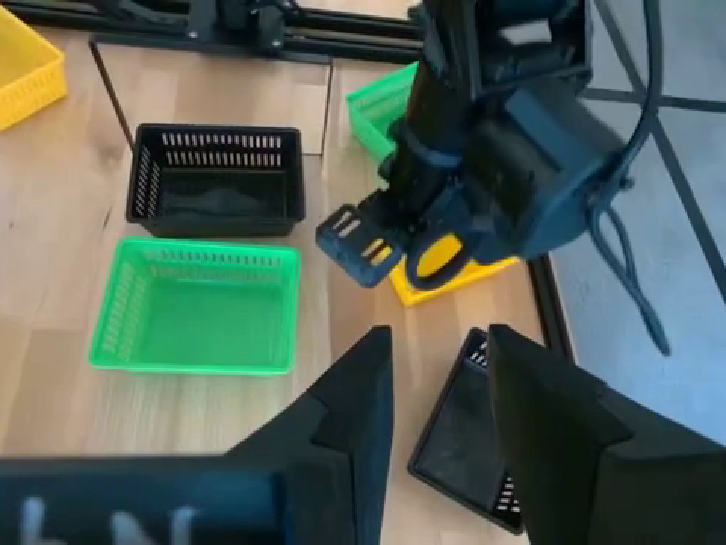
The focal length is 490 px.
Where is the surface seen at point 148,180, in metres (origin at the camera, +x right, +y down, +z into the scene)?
(-0.215, -0.093, 0.507)

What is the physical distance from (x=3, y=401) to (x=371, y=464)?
0.505 meters

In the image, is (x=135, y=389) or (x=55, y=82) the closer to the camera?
(x=135, y=389)

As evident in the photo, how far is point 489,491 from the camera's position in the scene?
472mm

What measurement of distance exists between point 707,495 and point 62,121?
70.6 cm

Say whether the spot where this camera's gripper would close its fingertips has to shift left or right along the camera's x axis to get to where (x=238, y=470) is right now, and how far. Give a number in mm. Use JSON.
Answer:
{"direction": "left", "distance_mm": 26}

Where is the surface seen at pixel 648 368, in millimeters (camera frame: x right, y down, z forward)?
(935, 315, 1545)

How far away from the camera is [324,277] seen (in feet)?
1.821

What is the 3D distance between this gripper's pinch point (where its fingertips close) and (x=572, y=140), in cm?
19.3

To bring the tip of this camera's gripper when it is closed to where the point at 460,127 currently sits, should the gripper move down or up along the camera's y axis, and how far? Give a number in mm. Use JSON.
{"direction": "up", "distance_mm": 104}

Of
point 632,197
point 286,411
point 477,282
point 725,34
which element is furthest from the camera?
point 725,34

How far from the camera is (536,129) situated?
0.262m

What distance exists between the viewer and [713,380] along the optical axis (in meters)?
1.568

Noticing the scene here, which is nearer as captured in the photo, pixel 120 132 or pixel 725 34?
pixel 120 132

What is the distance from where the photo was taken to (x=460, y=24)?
0.239 m

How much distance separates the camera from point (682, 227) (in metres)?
1.843

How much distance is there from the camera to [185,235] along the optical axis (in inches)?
19.71

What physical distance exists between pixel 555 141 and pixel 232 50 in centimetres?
55.5

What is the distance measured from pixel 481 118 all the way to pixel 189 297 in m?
0.339

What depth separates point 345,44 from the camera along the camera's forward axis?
2.338 ft

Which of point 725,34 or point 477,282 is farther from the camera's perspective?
point 725,34

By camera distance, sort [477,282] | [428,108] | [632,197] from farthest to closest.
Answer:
[632,197] > [477,282] > [428,108]

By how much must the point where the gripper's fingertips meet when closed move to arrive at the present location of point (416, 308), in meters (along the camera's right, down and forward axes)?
(0.044, 0.022, 0.448)

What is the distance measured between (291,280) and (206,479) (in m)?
0.444

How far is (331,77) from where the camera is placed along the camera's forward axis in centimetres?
69.7

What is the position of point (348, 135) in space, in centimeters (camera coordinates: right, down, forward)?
(-1.8, -18.2, 65.4)

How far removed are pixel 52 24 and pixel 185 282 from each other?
1.435ft
